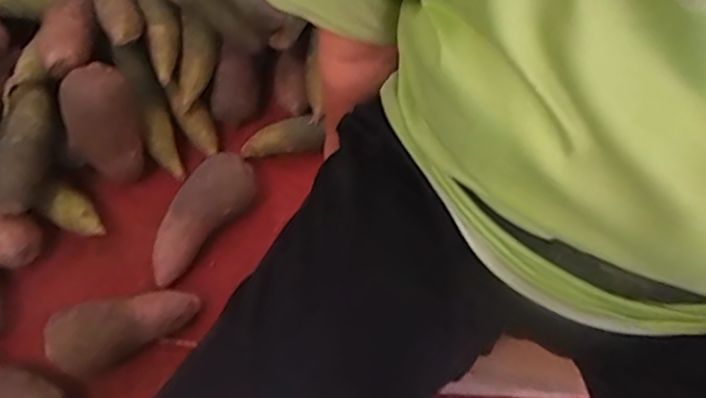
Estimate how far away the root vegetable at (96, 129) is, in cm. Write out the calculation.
Edges: (94, 61), (119, 182)
True span ≈ 16.0 cm
Apparent span = √((119 - 94)² + (182 - 61)²) = 124 px
Focal length ≈ 610 px
Depth = focal length · true span / apparent span = 610 · 16.0 / 124 = 78.7 cm
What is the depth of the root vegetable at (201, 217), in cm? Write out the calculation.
Edges: (251, 165), (152, 265)
True span ≈ 18.0 cm
Apparent span = √((251 - 152)² + (265 - 165)²) = 141 px
Depth = focal length · true span / apparent span = 610 · 18.0 / 141 = 77.9 cm
